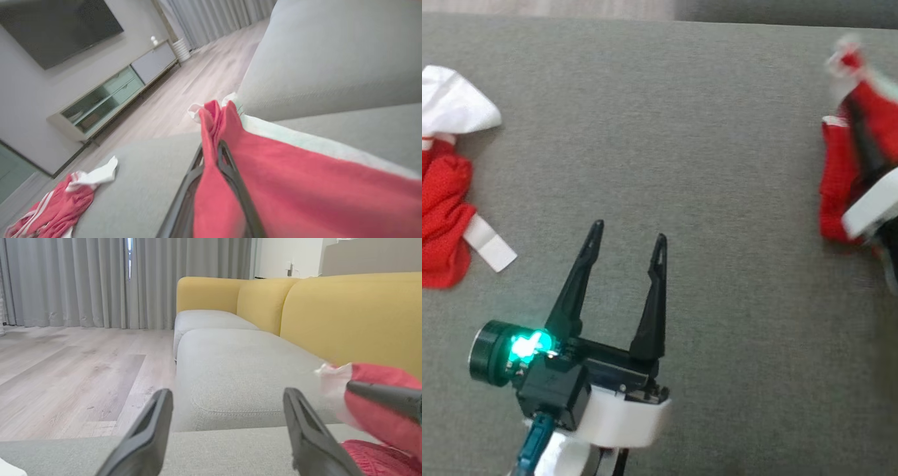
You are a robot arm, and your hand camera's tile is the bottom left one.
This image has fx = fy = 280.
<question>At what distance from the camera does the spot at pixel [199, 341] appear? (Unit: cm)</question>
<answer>approximately 124.8 cm</answer>
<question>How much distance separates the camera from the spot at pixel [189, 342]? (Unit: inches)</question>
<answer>approximately 50.7 in</answer>
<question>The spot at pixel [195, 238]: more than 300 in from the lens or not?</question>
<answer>no</answer>
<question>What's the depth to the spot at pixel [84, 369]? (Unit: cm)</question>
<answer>approximately 191.8 cm</answer>
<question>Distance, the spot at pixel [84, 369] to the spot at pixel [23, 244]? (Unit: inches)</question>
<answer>approximately 90.4 in</answer>
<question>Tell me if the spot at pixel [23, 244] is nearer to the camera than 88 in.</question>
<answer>no</answer>
